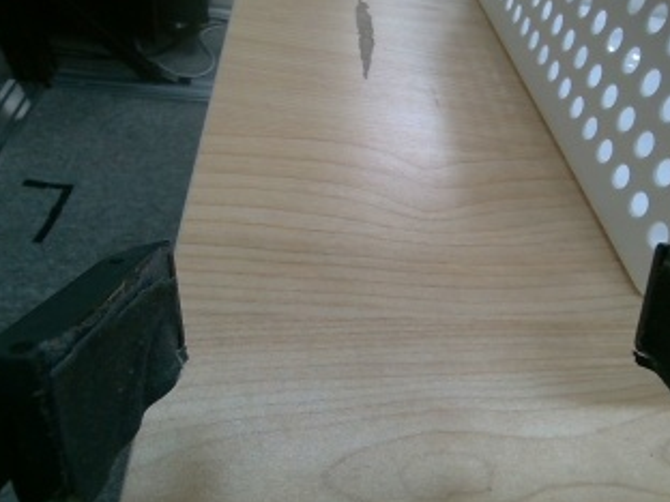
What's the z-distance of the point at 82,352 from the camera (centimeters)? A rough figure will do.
The camera is 6 cm from the point at 82,352.

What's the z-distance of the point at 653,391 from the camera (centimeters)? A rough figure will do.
The camera is 14 cm from the point at 653,391.

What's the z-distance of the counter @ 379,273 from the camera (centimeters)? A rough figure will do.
The camera is 16 cm from the counter @ 379,273.

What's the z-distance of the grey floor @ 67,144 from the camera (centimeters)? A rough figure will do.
The camera is 107 cm from the grey floor @ 67,144.

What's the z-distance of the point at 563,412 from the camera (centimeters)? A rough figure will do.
The camera is 13 cm from the point at 563,412.

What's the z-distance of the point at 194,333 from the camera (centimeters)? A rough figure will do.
The camera is 14 cm from the point at 194,333.

